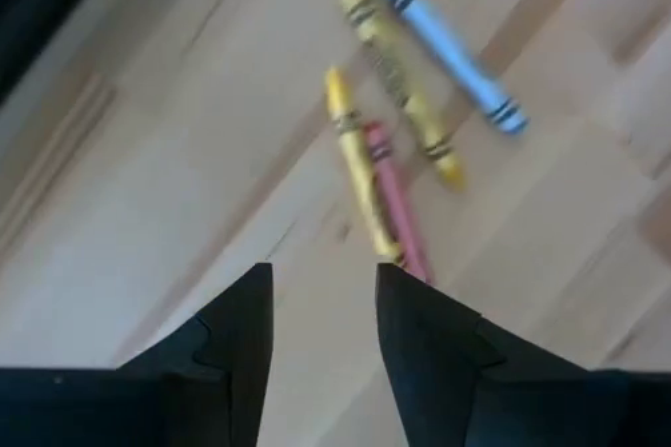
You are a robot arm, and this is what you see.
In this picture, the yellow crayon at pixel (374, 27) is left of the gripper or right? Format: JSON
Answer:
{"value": "right"}
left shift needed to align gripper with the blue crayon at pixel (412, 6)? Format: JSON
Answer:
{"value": false}
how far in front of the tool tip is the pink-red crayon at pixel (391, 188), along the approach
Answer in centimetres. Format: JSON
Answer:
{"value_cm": 6.8}
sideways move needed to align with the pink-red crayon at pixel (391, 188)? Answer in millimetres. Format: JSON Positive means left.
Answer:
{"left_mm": -30}
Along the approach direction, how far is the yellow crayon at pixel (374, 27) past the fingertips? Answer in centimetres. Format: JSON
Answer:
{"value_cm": 8.1}
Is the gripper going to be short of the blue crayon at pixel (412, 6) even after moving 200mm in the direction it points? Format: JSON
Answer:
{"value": false}
